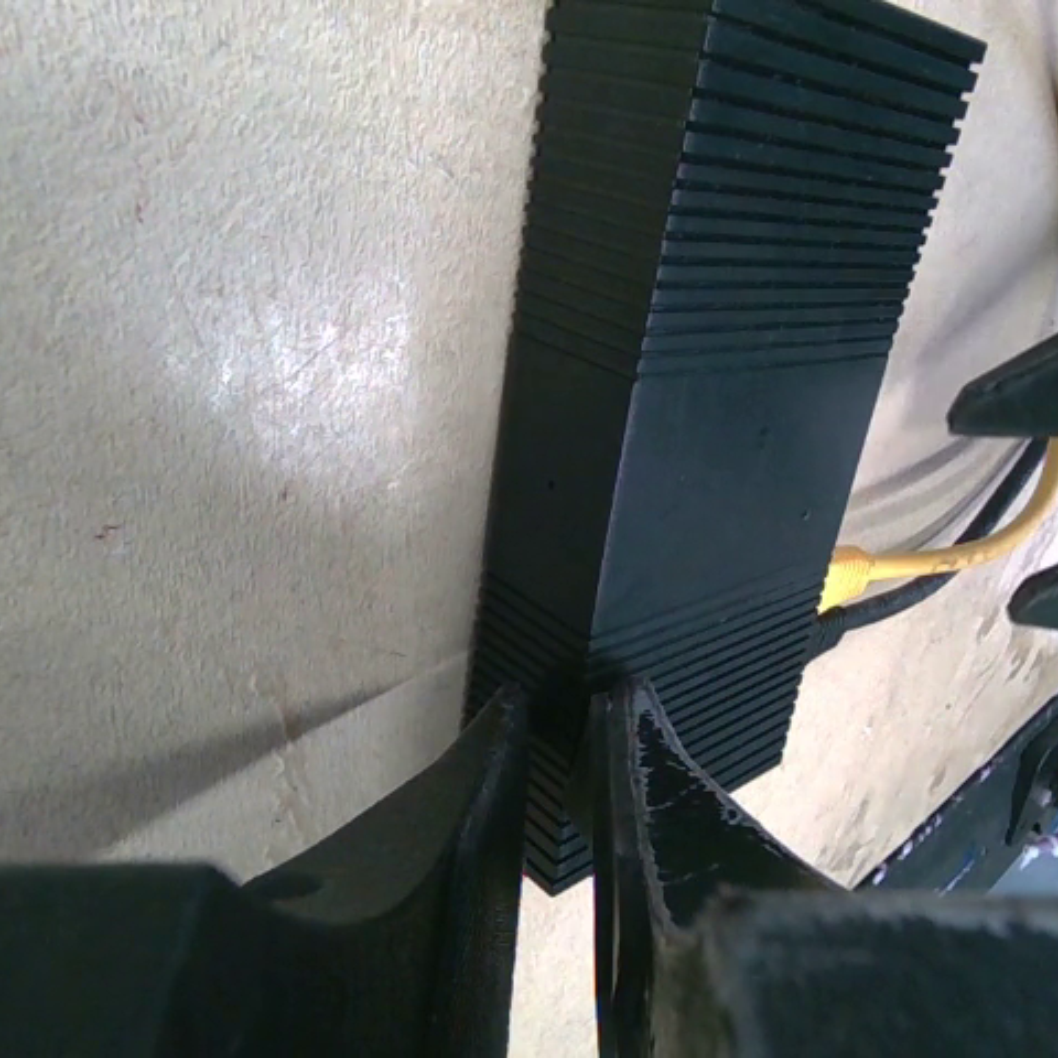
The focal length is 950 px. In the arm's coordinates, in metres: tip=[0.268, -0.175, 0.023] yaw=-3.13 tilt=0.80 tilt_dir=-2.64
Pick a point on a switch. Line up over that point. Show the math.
Switch: pixel (713, 375)
Where the gripper would land: (574, 692)
Offset right in the picture ≈ 0.022 m
Offset up in the picture ≈ 0.049 m
Picture right, in the arm's axes = (cos(yaw), sin(yaw)) = (cos(-3.13), sin(-3.13)) = (-1.000, -0.012)
Picture up, in the arm's axes = (-sin(yaw), cos(yaw)) = (0.012, -1.000)
Move = offset right × picture right + offset up × picture up = 0.022 × (-1.000, -0.012) + 0.049 × (0.012, -1.000) = (-0.021, -0.049) m
New position = tip + move = (0.268, -0.175) + (-0.021, -0.049) = (0.247, -0.224) m
Distance to move = √((-0.021)² + (-0.049)²) = 0.053 m
Lined up already (within 0.02 m)? 0.053 ≥ 0.02, so no
